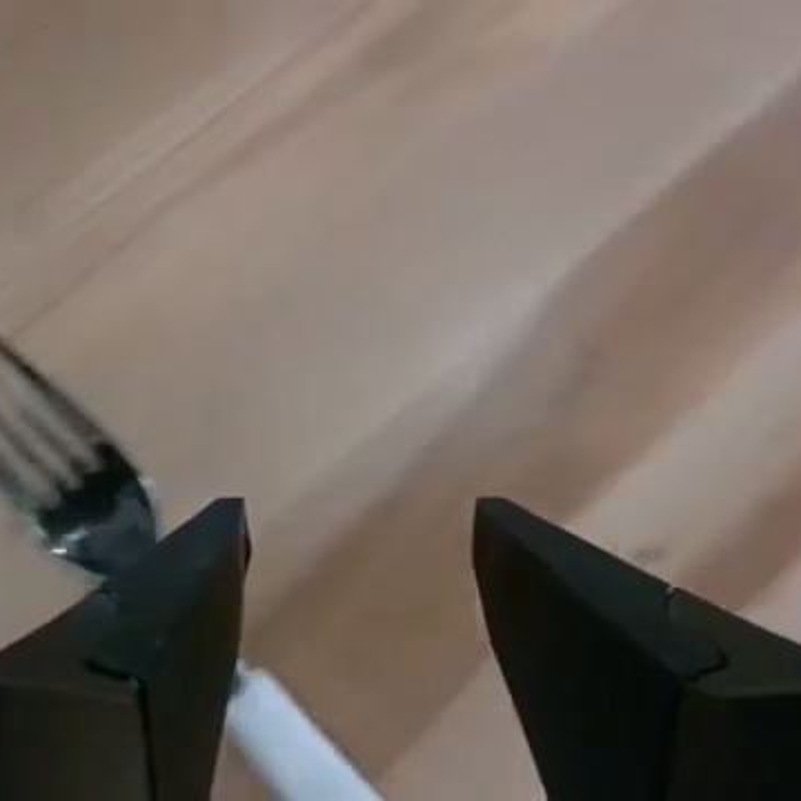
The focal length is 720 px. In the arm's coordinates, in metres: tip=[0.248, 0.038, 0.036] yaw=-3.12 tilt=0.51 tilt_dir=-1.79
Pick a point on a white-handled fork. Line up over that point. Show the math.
White-handled fork: at (43, 455)
Spot straight below the gripper: (322, 527)
Error right in the image ~ -0.060 m
Error up in the image ~ 0.015 m
Image right, in the arm's axes = (cos(yaw), sin(yaw)) = (cos(-3.12), sin(-3.12)) = (-1.000, -0.022)
Image up, in the arm's axes = (-sin(yaw), cos(yaw)) = (0.022, -1.000)
Move = error right * image right + error up * image up = -0.060 * (-1.000, -0.022) + 0.015 * (0.022, -1.000) = (0.060, -0.014) m
New position = tip + move = (0.248, 0.038) + (0.060, -0.014) = (0.308, 0.024) m
Distance to move = sqrt(0.060**2 + (-0.014)**2) = 0.062 m
Lined up before the move (within 0.02 m)? 0.062 >= 0.02, so no
